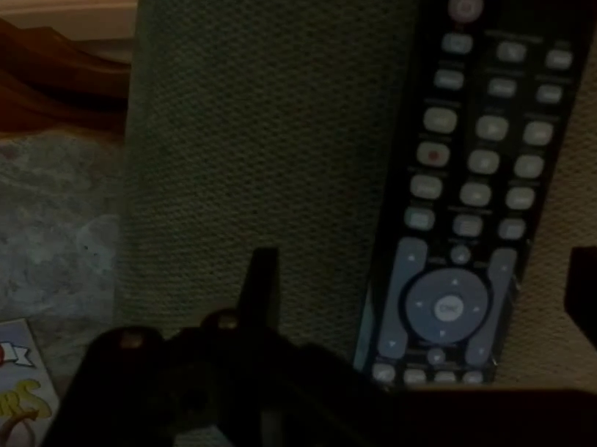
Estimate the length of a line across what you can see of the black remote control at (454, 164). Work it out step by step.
Actual span ≈ 4.6 cm
Endpoints: (392, 152), (548, 183)
Span in pixels = sqrt((548 - 392)^2 + (183 - 152)^2) = 159 px
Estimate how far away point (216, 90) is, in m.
0.186
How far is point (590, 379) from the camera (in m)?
0.231
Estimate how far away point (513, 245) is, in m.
0.160
